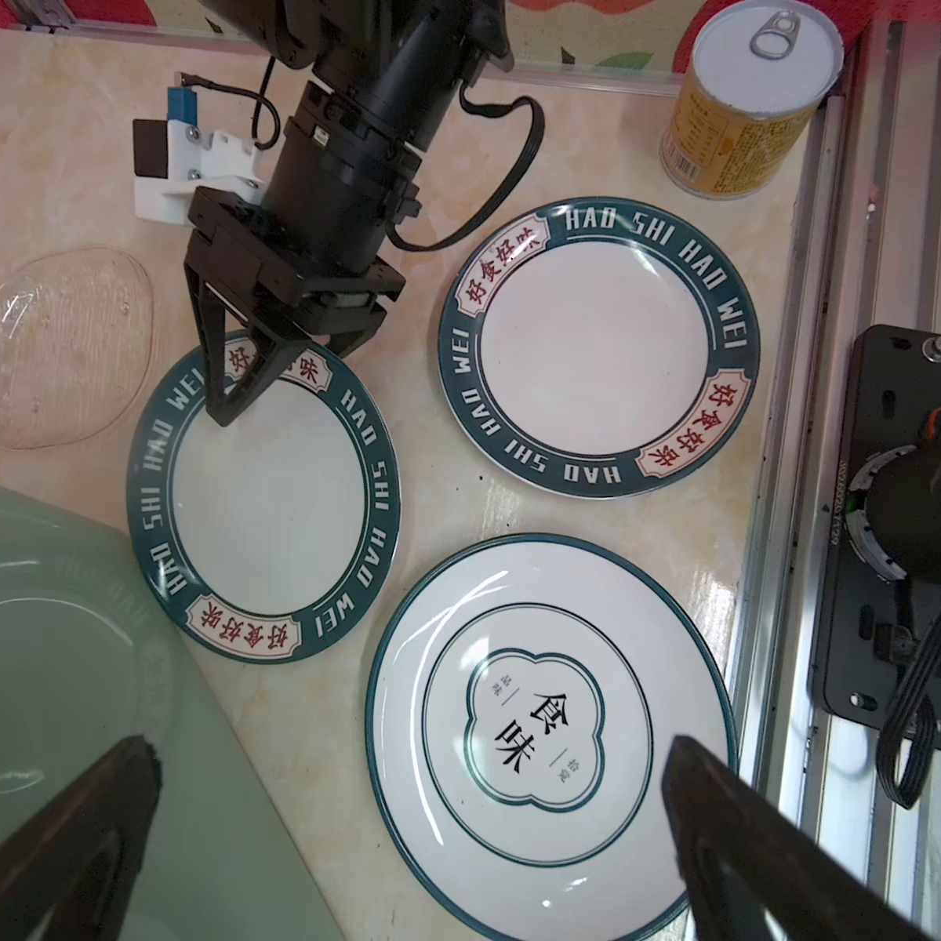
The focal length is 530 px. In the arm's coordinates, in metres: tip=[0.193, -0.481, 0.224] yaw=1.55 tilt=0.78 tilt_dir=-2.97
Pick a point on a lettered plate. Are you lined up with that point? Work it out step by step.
Lettered plate: at (264, 501)
Going straight down, the gripper lands at: (473, 673)
Error right in the picture ~ -0.127 m
Error up in the picture ~ 0.096 m
Picture right, in the arm's axes = (cos(yaw), sin(yaw)) = (cos(1.55), sin(1.55)) = (0.021, 1.000)
Picture up, in the arm's axes = (-sin(yaw), cos(yaw)) = (-1.000, 0.021)
Move = error right * picture right + error up * picture up = -0.127 * (0.021, 1.000) + 0.096 * (-1.000, 0.021) = (-0.099, -0.125) m
New position = tip + move = (0.193, -0.481) + (-0.099, -0.125) = (0.094, -0.606) m
Length of the move = sqrt((-0.099)**2 + (-0.125)**2) = 0.159 m
Lined up (within 0.02 m)? 0.159 >= 0.02, so no
